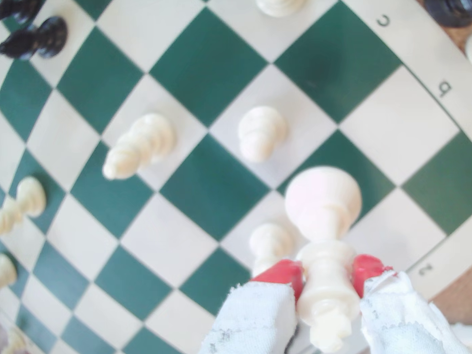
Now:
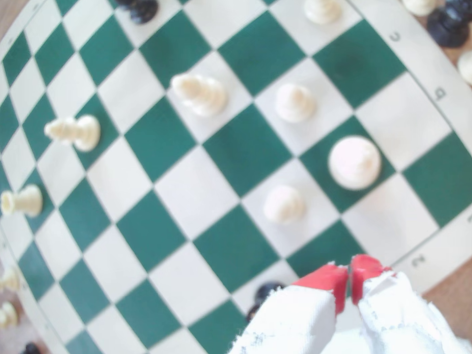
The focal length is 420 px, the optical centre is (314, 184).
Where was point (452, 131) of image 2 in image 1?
[460, 130]
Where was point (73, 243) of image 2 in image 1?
[60, 303]
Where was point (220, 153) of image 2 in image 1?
[182, 198]
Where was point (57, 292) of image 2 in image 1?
[62, 345]
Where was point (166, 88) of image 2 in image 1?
[100, 132]
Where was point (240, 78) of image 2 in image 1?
[186, 105]
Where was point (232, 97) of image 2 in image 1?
[181, 131]
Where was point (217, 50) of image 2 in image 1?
[150, 72]
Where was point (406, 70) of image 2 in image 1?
[400, 63]
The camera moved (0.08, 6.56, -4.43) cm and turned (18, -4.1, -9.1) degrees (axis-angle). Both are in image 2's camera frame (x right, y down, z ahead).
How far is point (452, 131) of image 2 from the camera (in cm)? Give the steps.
Same point in image 1: (460, 130)
Lens distortion: too large to triangulate
Estimated depth ~ 19.9 cm
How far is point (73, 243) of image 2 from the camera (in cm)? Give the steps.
Same point in image 1: (60, 303)
Lens distortion: too large to triangulate
Estimated depth ~ 21.6 cm
